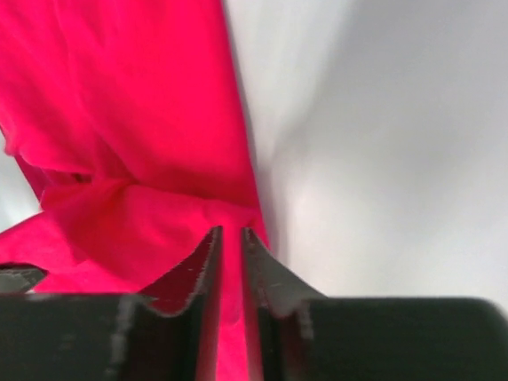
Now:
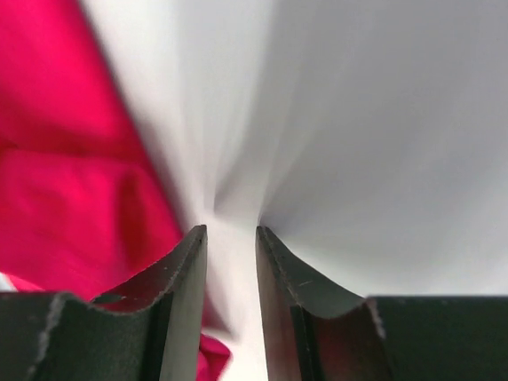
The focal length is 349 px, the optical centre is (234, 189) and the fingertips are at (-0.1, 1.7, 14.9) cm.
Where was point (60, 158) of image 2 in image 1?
[184, 198]
